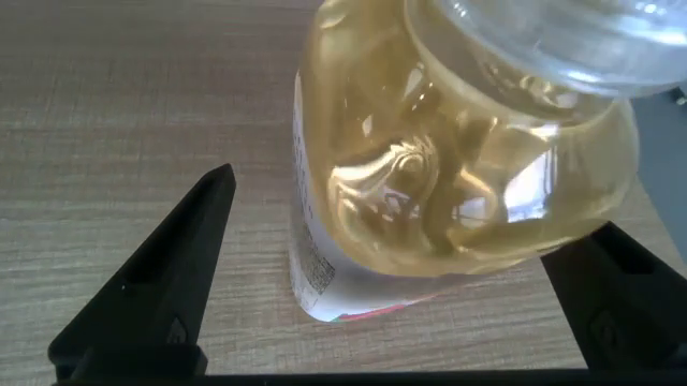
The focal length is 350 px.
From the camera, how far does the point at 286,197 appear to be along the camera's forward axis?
0.196 m

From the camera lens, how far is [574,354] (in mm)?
187
